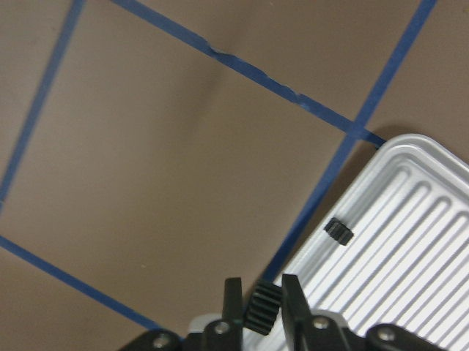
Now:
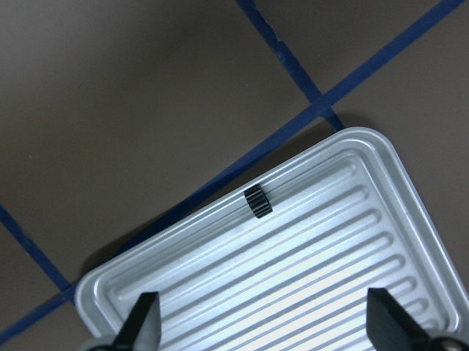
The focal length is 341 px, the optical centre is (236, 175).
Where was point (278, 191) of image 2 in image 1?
[351, 214]
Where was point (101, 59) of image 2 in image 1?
[167, 171]
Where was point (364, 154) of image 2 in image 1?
[411, 154]
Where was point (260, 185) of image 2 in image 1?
[335, 217]
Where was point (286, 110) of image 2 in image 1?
[329, 147]
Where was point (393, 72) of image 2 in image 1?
[404, 77]
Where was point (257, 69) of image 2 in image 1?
[290, 126]
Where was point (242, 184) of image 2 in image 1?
[319, 221]
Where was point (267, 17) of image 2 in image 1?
[281, 83]
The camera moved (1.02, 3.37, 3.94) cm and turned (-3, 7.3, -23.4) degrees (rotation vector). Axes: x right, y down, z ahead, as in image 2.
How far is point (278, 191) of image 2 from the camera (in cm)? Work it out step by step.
Same point in image 1: (351, 214)
Lens distortion: small
With the camera's turn undone = (351, 214) rotated by (3, -7.3, 23.4) degrees = (285, 228)
Shift in y = 228 - 191 = 37 px
Pixels from centre = 228 - 175 = 53 px
Depth = (focal length * move down - pixels from centre * move ahead) / shift = (341 * 3.37 - 53 * 3.94) / 37 = (1149.17 - 208.82) / 37 = 940.35 / 37 = 25.4 cm
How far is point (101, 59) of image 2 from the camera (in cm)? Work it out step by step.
Same point in image 1: (167, 171)
Lens distortion: small
With the camera's turn undone = (167, 171) rotated by (3, -7.3, 23.4) degrees = (132, 116)
Shift in y = 116 - 59 = 57 px
Pixels from centre = 116 - 175 = -59 px
Depth = (focal length * move down - pixels from centre * move ahead) / shift = (341 * 3.37 - (-59) * 3.94) / 57 = (1149.17 - (-232.46)) / 57 = 1381.63 / 57 = 24.2 cm
